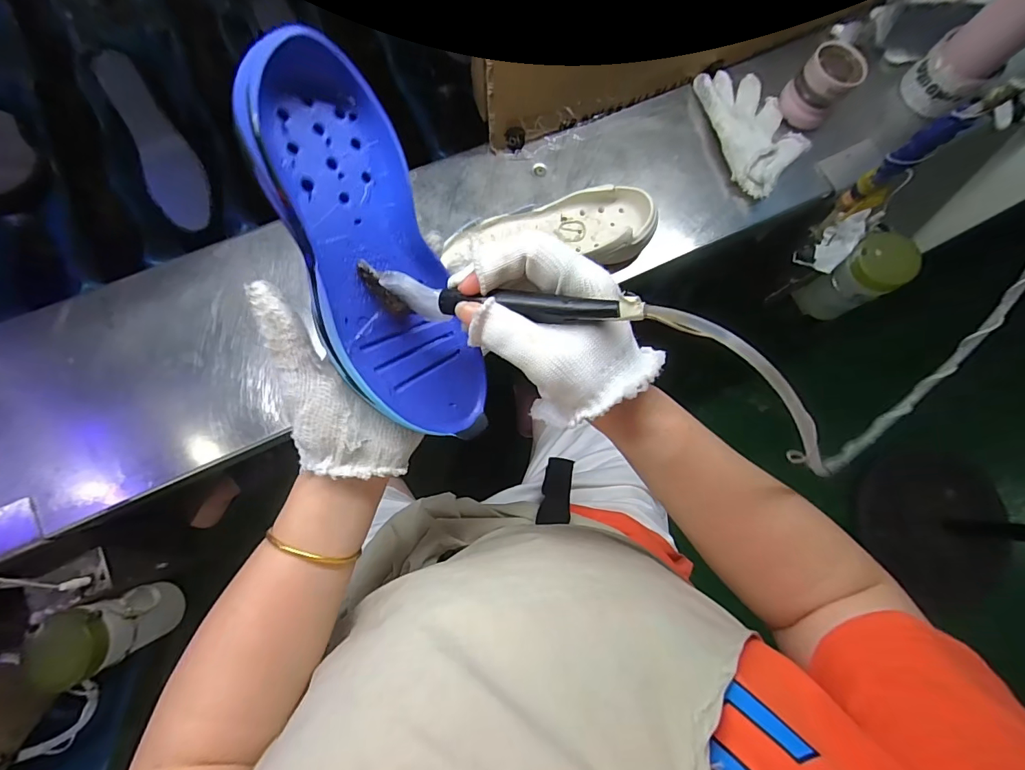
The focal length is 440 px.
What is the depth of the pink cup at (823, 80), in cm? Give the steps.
Edge pixels: (785, 121), (857, 48)
True span ≈ 12.5 cm
Span in the image = sqrt((857 - 785)^2 + (121 - 48)^2) = 103 px
Depth = focal length * true span / span in the image = 440 * 12.5 / 103 = 53.4 cm
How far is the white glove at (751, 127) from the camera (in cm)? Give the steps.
Edge pixels: (694, 79), (775, 184)
True span ≈ 17.0 cm
Span in the image = sqrt((775 - 694)^2 + (184 - 79)^2) = 133 px
Depth = focal length * true span / span in the image = 440 * 17.0 / 133 = 56.2 cm
